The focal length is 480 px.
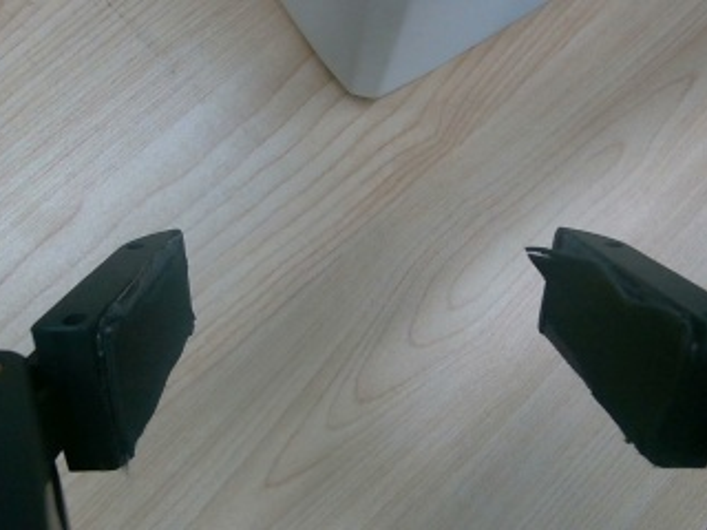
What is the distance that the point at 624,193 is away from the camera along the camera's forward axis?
0.687 ft

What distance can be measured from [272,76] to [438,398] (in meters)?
0.150

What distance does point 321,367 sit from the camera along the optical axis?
0.613ft

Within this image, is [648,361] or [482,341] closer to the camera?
[648,361]

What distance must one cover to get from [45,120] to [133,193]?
1.92 inches

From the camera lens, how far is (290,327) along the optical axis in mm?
188

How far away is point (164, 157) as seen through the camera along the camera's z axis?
19.3cm

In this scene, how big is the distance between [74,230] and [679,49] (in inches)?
10.79

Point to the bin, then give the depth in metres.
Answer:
[394,36], 0.157 metres

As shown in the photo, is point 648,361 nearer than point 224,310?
Yes

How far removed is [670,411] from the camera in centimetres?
7.2

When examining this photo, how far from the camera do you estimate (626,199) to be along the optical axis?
209 millimetres

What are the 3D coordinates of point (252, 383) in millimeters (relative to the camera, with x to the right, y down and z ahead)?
(-39, 46, 184)

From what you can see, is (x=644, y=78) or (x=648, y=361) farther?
(x=644, y=78)

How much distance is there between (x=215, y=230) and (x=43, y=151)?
78 millimetres

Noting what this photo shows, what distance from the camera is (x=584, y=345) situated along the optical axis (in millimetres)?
92

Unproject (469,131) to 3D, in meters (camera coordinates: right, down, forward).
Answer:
(0.049, -0.057, 0.207)

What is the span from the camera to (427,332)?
0.193 metres
